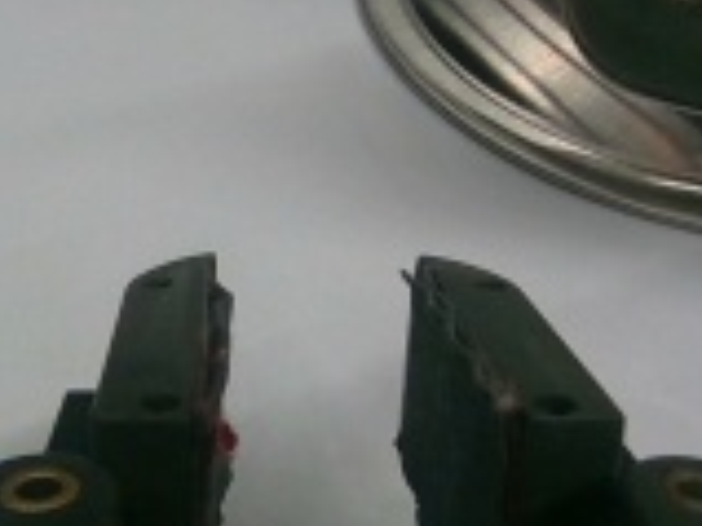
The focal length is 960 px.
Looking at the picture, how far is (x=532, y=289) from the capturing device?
153 mm

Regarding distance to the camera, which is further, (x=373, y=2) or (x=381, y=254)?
(x=373, y=2)

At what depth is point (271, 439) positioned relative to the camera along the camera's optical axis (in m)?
0.128

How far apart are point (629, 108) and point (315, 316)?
7.6cm

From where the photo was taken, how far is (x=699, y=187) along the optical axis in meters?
0.169

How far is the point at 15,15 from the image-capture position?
18.8 cm

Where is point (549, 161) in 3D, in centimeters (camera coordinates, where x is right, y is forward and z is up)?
(3.3, 17.0, 1.7)

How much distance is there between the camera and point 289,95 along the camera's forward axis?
180 mm

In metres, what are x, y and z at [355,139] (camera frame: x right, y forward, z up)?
(0.000, 0.173, 0.022)

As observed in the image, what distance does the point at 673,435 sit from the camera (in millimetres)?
137

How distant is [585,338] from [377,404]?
3.5 centimetres

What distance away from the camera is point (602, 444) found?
7.2 centimetres

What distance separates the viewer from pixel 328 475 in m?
0.125

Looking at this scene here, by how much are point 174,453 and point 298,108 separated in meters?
0.117

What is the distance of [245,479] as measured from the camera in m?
0.123

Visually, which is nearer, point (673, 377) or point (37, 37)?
point (673, 377)

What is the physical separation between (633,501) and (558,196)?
10.6 cm

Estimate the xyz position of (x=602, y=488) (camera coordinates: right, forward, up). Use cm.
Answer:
(1.8, 7.2, -1.6)

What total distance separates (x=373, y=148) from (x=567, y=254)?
0.038m

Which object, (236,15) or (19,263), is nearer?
(19,263)

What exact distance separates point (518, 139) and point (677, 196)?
0.091ft
